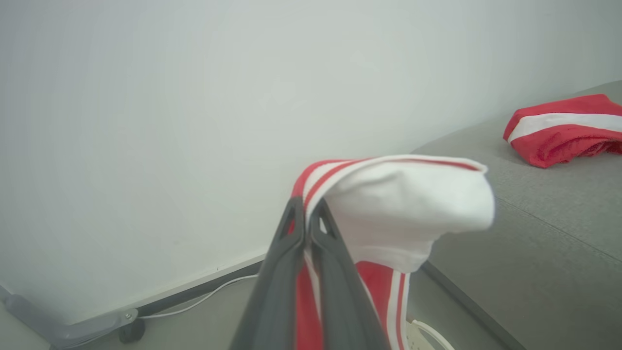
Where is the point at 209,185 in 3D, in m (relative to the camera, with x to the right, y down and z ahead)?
(-0.260, 0.002, 0.583)

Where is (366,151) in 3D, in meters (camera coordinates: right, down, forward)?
(0.159, -0.101, 0.719)

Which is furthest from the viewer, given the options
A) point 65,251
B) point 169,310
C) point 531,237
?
point 169,310

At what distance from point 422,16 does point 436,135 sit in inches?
14.36

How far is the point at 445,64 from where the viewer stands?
669 millimetres

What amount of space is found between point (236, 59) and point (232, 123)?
133 millimetres

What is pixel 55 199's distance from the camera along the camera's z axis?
464 millimetres

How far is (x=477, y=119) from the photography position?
830 mm

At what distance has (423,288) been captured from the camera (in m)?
0.641

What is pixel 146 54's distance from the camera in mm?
417

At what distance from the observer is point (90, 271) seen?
565 mm

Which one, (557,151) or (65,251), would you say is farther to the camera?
(65,251)

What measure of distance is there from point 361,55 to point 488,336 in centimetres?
71.6

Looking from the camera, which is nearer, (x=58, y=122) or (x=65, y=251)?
(x=58, y=122)

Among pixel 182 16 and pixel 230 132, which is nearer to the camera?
pixel 182 16

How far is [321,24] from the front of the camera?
0.505m

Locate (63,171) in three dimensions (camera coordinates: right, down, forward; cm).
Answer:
(-51.1, -2.8, 45.0)

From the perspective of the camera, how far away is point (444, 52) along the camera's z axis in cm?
65.0

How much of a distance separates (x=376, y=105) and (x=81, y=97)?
0.652 meters

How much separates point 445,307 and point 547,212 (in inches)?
14.34

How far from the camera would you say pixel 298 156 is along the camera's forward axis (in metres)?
0.638

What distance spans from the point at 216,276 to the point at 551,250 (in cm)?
76.7

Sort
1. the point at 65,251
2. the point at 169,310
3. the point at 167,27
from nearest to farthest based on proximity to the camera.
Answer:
the point at 167,27, the point at 65,251, the point at 169,310
